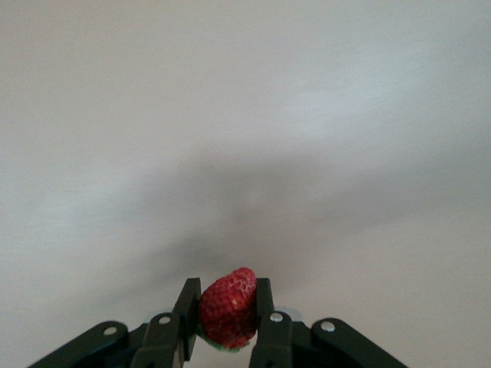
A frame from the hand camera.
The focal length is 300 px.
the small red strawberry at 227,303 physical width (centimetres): 2.6
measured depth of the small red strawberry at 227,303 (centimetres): 12.9
